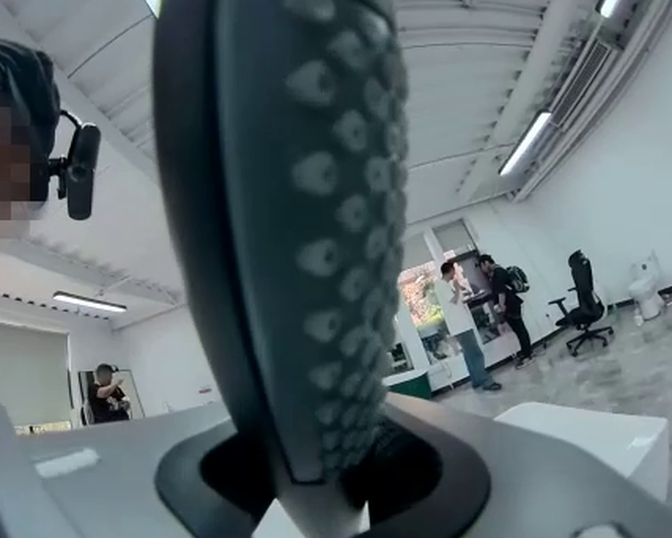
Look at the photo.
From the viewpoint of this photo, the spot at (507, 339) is 318.0 centimetres away.
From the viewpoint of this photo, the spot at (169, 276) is 321.2 centimetres away.
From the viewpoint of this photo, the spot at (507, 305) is 283.9 centimetres away.
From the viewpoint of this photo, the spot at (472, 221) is 385.9 centimetres away.
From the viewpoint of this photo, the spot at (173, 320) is 370.5 centimetres away.
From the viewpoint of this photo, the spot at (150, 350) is 358.3 centimetres away.
